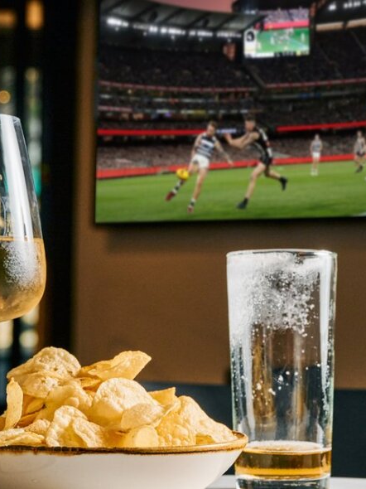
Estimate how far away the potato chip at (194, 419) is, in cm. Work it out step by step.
Edges: (156, 432), (232, 432)
Physical size ≈ 7.1 cm
Size in the image = 232 − 156 = 76 px
Focal length ≈ 910 px
Depth = focal length × physical size ÷ size in the image = 910 × 7.1 ÷ 76 = 85.0 cm
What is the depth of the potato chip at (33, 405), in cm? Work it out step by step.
Edges: (23, 403), (44, 403)
Physical size ≈ 2.0 cm
Size in the image = 44 − 23 = 21 px
Depth = focal length × physical size ÷ size in the image = 910 × 2.0 ÷ 21 = 86.7 cm
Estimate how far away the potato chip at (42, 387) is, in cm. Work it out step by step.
Edges: (15, 379), (54, 387)
Physical size ≈ 3.8 cm
Size in the image = √((54 − 15)² + (387 − 379)²) = 40 px
Depth = focal length × physical size ÷ size in the image = 910 × 3.8 ÷ 40 = 86.5 cm
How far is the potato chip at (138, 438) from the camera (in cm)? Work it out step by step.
Edges: (122, 439), (158, 437)
Physical size ≈ 3.3 cm
Size in the image = √((158 − 122)² + (439 − 437)²) = 36 px
Depth = focal length × physical size ÷ size in the image = 910 × 3.3 ÷ 36 = 83.4 cm
